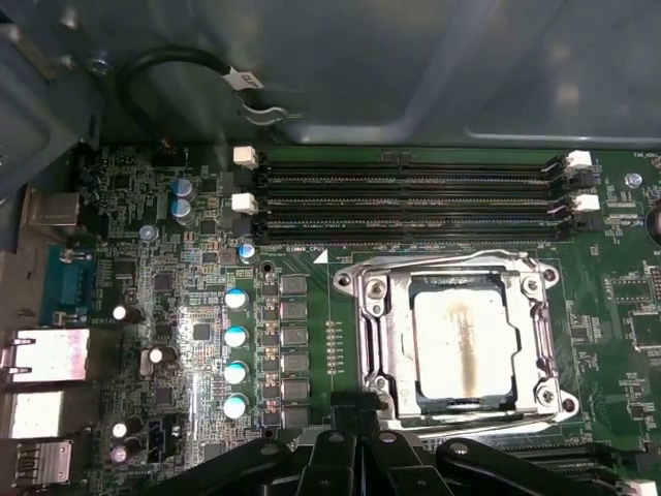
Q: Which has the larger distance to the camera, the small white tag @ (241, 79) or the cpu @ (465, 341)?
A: The cpu
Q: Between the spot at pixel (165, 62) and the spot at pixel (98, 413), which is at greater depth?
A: The spot at pixel (98, 413)
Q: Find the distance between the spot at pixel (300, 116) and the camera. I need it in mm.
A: Roughly 174 millimeters
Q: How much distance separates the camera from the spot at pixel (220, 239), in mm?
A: Roughly 176 millimeters
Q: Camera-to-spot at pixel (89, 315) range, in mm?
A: Roughly 164 millimeters
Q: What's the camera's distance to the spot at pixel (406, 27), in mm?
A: Roughly 126 millimeters
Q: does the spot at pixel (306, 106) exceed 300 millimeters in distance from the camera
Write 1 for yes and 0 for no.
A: 0
